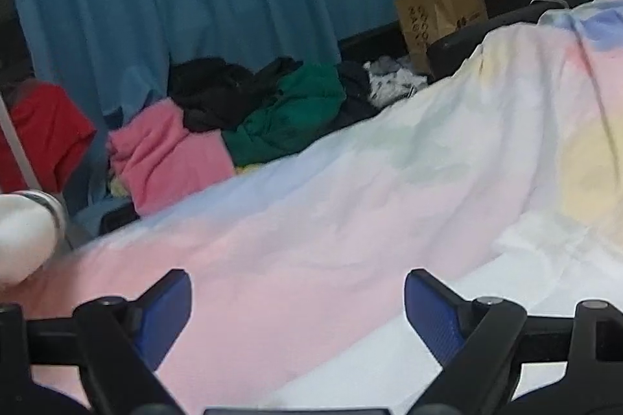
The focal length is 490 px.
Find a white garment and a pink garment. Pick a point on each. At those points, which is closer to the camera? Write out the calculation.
White garment: at (561, 272), depth: about 29.8 cm
Pink garment: at (161, 163), depth: about 136.9 cm
Depths: 29.8 < 136.9
Closer: white garment
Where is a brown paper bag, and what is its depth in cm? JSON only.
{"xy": [431, 11], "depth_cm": 160.3}
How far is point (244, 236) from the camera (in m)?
0.474
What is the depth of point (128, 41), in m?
1.592
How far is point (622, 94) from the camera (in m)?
0.489
